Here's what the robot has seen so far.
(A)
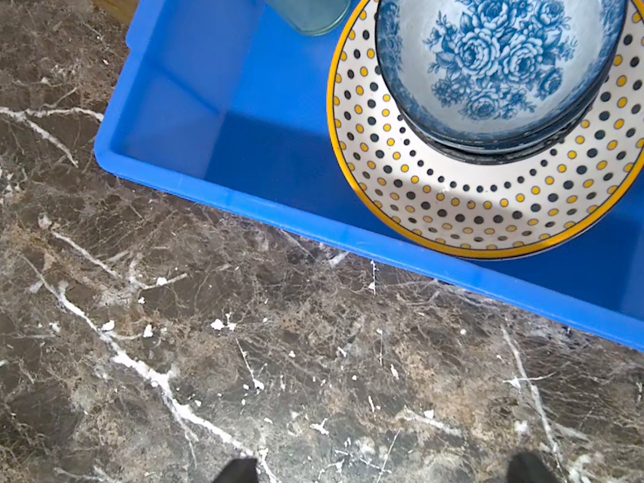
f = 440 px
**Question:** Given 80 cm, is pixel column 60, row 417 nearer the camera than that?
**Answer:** yes

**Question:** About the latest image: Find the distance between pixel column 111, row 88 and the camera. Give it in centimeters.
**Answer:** 44.3

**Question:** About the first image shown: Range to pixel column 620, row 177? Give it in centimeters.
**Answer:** 22.7

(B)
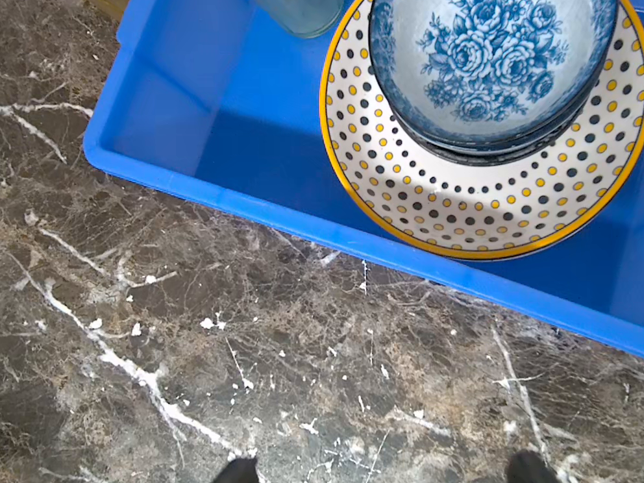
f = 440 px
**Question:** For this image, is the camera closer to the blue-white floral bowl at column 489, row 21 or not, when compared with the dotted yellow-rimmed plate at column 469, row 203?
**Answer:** yes

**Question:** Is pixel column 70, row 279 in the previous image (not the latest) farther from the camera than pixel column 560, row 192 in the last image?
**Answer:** yes

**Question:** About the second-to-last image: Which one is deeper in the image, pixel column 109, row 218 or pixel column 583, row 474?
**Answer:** pixel column 109, row 218

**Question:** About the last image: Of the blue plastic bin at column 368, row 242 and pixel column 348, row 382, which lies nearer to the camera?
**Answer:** blue plastic bin at column 368, row 242

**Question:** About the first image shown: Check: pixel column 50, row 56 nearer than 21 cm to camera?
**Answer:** no

